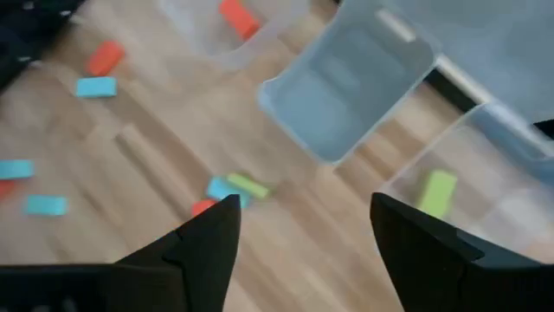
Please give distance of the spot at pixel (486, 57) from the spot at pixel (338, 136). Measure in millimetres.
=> Around 1191 mm, point to point.
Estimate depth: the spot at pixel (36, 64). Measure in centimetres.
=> The spot at pixel (36, 64) sits about 50.2 cm away.
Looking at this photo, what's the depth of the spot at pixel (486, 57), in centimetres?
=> Roughly 120.2 cm from the viewpoint.
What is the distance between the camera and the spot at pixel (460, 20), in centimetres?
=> The depth is 123.0 cm.
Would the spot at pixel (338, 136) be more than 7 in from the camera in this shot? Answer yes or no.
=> Yes
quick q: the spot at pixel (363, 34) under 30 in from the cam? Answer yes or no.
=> Yes
